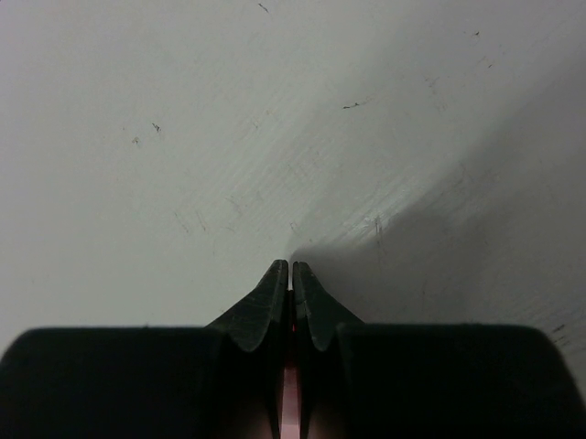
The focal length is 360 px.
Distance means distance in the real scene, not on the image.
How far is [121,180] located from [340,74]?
0.13 m

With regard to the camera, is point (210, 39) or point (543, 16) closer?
point (543, 16)

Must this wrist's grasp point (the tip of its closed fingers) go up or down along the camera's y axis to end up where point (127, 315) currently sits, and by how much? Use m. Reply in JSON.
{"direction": "down", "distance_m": 0.035}

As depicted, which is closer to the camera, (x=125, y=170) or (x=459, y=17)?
(x=459, y=17)

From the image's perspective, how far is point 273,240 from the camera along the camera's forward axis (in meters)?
0.15

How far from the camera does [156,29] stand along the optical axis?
0.18 metres

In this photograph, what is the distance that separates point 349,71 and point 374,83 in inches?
0.44

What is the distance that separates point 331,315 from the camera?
3.41 inches

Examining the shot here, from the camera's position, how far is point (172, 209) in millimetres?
179

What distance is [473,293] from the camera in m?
0.12

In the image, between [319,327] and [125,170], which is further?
[125,170]

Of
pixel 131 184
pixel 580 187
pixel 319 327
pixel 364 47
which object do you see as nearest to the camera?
pixel 319 327

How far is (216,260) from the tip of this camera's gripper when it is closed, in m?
0.04

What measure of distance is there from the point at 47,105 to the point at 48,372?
249 mm

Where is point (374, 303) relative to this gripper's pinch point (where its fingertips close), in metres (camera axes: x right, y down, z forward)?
(0.034, 0.013, -0.014)

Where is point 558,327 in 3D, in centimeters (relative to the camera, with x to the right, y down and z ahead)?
(8.2, 3.4, 10.9)

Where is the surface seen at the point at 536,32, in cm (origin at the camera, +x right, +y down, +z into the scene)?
(7.5, -5.7, 10.9)

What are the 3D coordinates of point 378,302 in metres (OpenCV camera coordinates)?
(0.033, 0.031, 0.134)

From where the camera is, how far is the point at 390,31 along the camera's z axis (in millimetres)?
128

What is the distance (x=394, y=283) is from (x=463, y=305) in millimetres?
24

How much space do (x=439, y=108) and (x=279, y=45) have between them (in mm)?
70

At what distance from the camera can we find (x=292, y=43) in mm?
146

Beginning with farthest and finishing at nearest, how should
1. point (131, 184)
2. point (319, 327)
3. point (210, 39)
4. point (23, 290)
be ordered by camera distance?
point (23, 290)
point (131, 184)
point (210, 39)
point (319, 327)

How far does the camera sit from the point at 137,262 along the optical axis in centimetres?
19.2

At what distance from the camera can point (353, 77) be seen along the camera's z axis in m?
0.14

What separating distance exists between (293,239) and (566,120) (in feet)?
0.33

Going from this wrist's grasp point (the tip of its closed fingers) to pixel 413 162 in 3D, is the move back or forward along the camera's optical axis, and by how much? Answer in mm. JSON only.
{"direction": "back", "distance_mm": 23}
